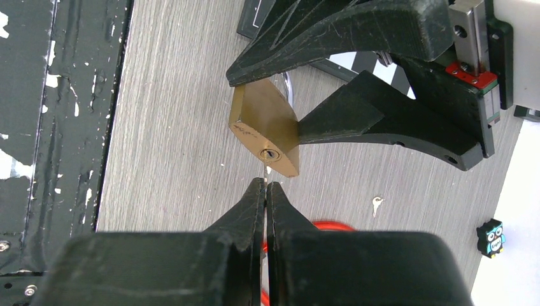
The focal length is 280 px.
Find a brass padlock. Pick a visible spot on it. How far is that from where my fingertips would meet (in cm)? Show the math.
Where the fingertips would meet: at (265, 185), depth ≈ 14.9 cm
Brass padlock: at (263, 121), depth ≈ 16.6 cm
Forward = object depth - fingertip depth = 16.6 - 14.9 = 1.7 cm
Right of the fingertips ≈ -0.2 cm
Down from the fingertips ≈ -3.6 cm
Straight-line distance = sqrt(forward^2 + right^2 + down^2) = sqrt(1.7^2 + (-0.2)^2 + (-3.6)^2) = 4.0 cm
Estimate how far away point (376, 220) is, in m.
0.453
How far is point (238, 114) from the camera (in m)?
0.153
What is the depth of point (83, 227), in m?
0.305
